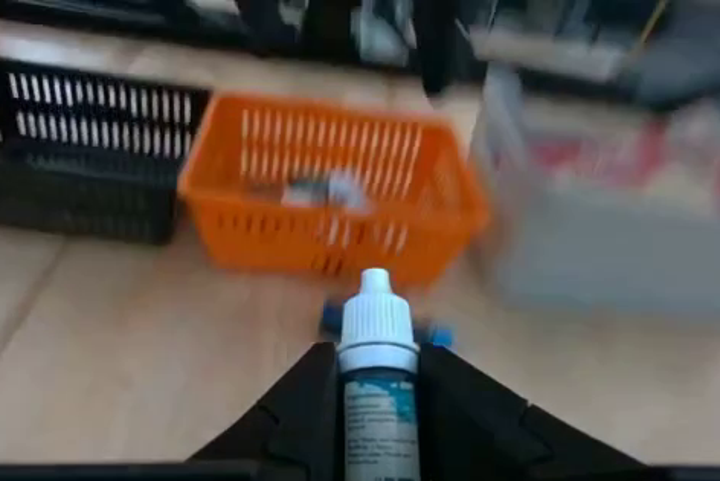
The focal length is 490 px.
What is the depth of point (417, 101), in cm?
45.3
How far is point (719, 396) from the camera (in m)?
0.248
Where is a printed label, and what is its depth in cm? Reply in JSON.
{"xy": [379, 399], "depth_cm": 9.0}
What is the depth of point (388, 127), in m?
0.316
